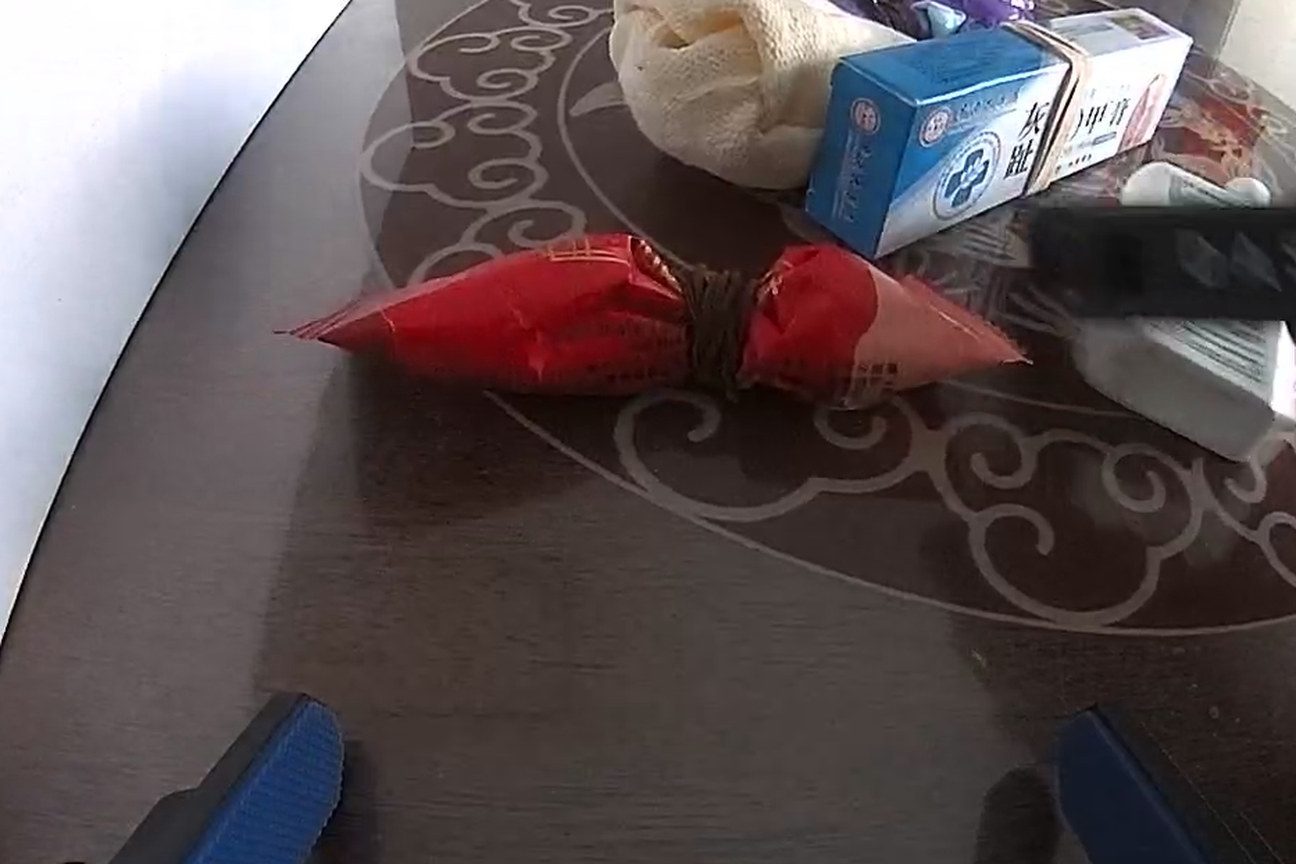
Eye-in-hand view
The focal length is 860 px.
Prompt: So that the arms' paths don't cross, which object should the right-hand arm in the image handle, the red twisted sweet wrapper or the white bottle located at (1206, 379)?
Response: the white bottle

Prompt: Which direction should a lid resting on the white bottle located at (1206, 379) be shifted in the image to cover the red twisted sweet wrapper instead, left or right?
Response: left

